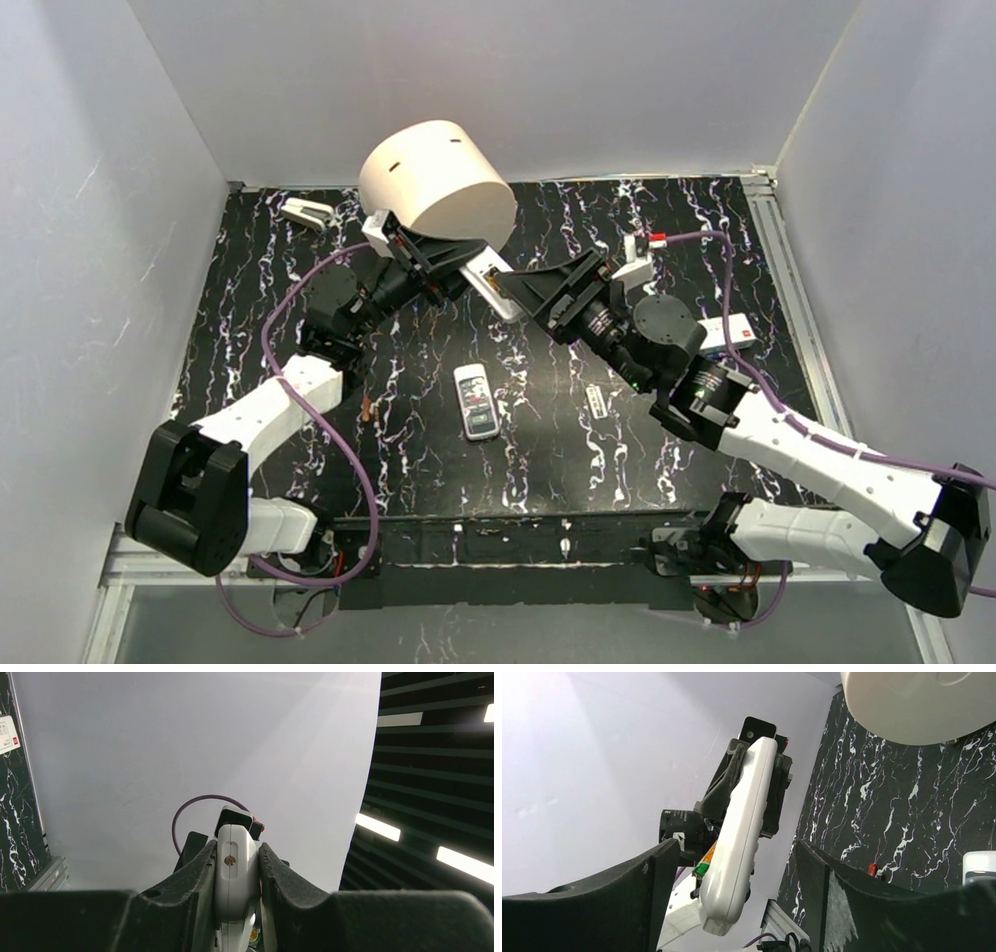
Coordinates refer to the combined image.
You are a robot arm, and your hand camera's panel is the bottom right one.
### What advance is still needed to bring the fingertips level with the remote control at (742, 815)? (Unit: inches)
About 0.2 in

